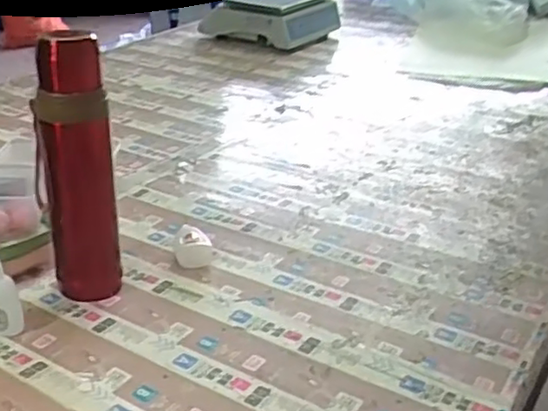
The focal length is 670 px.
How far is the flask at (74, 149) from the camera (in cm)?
69.5
